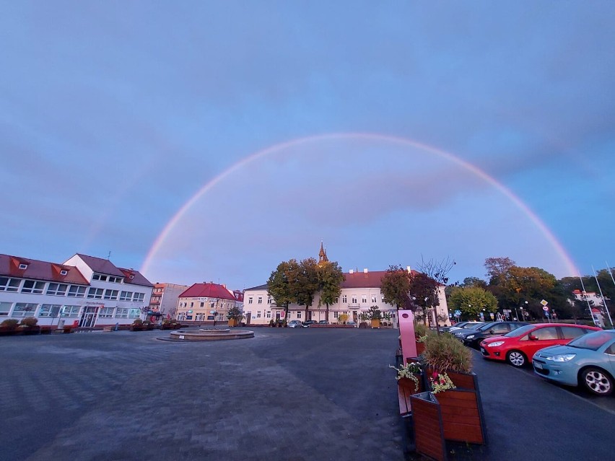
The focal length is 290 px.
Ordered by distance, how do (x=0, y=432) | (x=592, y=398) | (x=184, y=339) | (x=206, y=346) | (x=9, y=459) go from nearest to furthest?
(x=9, y=459) < (x=0, y=432) < (x=592, y=398) < (x=206, y=346) < (x=184, y=339)

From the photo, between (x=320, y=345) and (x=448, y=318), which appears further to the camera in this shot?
(x=448, y=318)

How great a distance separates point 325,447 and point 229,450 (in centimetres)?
136

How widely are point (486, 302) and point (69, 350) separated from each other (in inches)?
2389

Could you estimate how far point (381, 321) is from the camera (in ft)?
178

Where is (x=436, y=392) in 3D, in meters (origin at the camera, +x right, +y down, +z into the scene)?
(1.84, 2.31, 4.07)

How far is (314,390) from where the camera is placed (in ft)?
23.9

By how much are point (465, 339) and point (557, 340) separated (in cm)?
670

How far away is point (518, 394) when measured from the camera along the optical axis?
6.91m

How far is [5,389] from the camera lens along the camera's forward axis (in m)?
7.16

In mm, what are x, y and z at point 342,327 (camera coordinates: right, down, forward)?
(6171, 17177, 50250)

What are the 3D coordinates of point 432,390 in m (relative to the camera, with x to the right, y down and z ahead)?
(1.81, 2.33, 4.15)

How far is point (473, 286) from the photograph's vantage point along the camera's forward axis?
66875 mm

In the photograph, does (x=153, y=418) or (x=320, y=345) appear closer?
(x=153, y=418)

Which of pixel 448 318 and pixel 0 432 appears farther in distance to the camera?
pixel 448 318

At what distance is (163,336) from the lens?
23234 millimetres

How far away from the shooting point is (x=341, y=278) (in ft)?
195

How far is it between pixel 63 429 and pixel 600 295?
267 feet

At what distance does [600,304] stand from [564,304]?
28.4ft

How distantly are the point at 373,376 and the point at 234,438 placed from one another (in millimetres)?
5622

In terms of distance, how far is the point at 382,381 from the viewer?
8.26 m

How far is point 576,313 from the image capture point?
59.1 m

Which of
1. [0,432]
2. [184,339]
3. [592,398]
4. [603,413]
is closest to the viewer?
[0,432]
